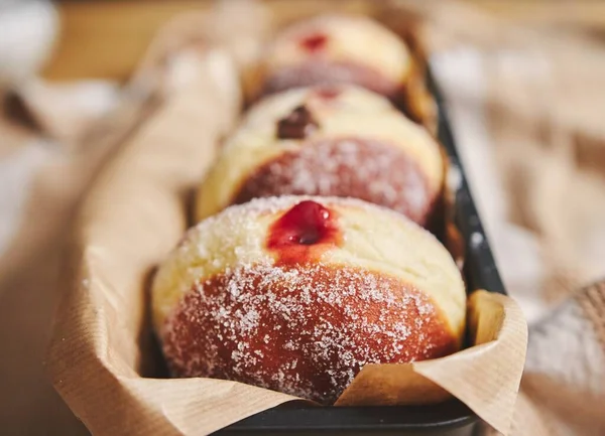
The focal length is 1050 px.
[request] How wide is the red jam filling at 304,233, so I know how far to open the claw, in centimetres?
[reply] That'd be about 2.0 centimetres.
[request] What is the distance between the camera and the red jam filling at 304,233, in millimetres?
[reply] Around 291 millimetres.
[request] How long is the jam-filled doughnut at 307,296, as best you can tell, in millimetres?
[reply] Around 83 millimetres, longest side.
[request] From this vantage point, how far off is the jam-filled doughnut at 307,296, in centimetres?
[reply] 27.6 centimetres, roughly.
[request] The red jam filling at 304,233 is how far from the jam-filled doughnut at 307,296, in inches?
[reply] Straight line: 0.9 inches.
